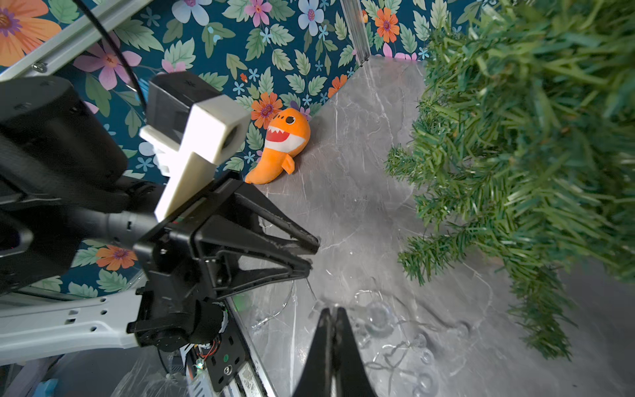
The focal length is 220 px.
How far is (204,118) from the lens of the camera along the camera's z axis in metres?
0.12

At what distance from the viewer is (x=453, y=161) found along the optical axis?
0.527 feet

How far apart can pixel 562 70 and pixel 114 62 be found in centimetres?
63.2

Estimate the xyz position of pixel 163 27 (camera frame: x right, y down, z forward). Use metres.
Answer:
(-0.331, -0.310, 0.445)

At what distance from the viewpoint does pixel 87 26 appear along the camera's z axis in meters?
0.37

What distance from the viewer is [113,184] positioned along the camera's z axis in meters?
0.17

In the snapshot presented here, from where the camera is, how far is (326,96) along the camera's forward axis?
0.76 meters

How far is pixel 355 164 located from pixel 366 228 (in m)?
0.15

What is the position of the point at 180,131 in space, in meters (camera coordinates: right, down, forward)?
(-0.084, -0.033, 0.127)

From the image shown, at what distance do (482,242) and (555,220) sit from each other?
74mm

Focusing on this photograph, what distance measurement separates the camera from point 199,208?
0.16 metres

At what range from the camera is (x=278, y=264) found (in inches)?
6.81

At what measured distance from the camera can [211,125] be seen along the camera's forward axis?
124 millimetres

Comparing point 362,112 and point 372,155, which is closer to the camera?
point 372,155

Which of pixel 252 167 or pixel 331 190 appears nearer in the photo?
pixel 331 190

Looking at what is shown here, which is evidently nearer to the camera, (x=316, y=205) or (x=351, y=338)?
(x=351, y=338)

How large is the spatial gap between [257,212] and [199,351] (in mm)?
385

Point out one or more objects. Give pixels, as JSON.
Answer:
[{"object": "string light", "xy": [377, 316]}]
